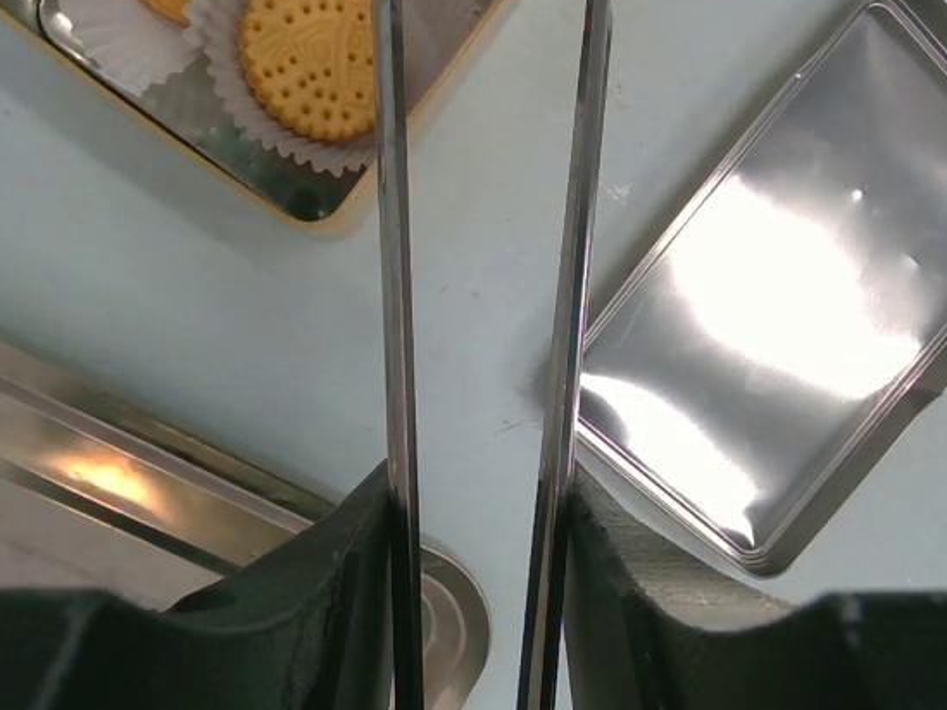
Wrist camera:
Prompt: State whether the gripper appears to the left or right of the orange cookie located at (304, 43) in the photo.
Response: right

Prompt: Would the fingertips go beyond being level with the orange cookie if the gripper moved 6 centimetres the way it points? True or false?
Response: false

Prompt: The silver tray located at (852, 250) is the destination. Which way should the orange cookie be pushed: left or right?
Response: right

Prompt: To reach the silver tray located at (852, 250) in this image, which way should the orange cookie go vertically?
Response: down

Prompt: Would the fingertips undershoot the silver tray located at (852, 250) if the gripper advanced 5 centimetres? True or false?
Response: true

